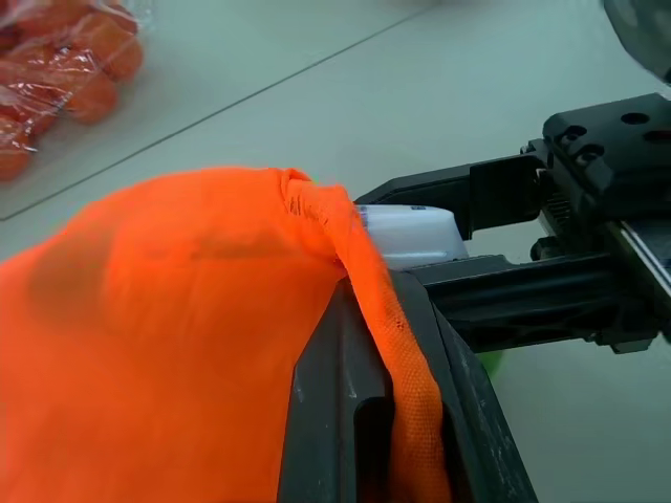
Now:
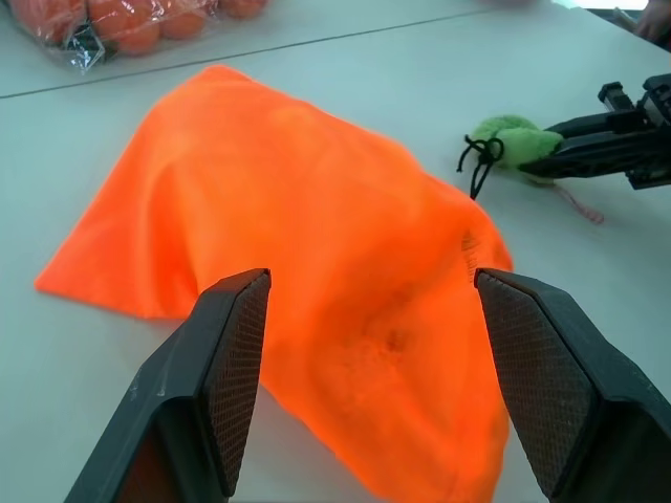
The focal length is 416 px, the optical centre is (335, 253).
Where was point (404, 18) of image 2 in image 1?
[310, 56]
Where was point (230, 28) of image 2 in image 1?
[72, 144]
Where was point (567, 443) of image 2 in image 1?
on the gripper
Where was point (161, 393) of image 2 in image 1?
on the gripper
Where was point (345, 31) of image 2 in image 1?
[227, 102]
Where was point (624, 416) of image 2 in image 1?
on the gripper
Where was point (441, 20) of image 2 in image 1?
[360, 44]
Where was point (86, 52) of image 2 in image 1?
out of view
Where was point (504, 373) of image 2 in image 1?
on the gripper
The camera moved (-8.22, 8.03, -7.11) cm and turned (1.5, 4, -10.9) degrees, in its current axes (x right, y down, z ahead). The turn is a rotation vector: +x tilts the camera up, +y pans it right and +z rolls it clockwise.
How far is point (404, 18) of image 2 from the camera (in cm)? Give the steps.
Same point in image 1: (310, 56)
Lens distortion: small
With the camera's turn undone = (310, 56) rotated by (-1.5, -4, 10.9) degrees = (318, 65)
Parallax in x = 318 − 404 = -86 px
Pixels from centre = 318 − 335 = -17 px
Depth = (focal length × move right − pixels from centre × move ahead) / parallax = (416 × (-8.22) − (-17) × (-7.11)) / (-86) = (-3419.52 − 120.87) / (-86) = -3540.39 / (-86) = 41.2 cm
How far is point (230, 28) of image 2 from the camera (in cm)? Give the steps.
Same point in image 1: (72, 144)
Lens distortion: small
With the camera's turn undone = (72, 144) rotated by (-1.5, -4, 10.9) degrees = (58, 99)
Parallax in x = 58 − 230 = -172 px
Pixels from centre = 58 − 335 = -277 px
Depth = (focal length × move right − pixels from centre × move ahead) / parallax = (416 × (-8.22) − (-277) × (-7.11)) / (-172) = (-3419.52 − 1969.47) / (-172) = -5388.99 / (-172) = 31.3 cm
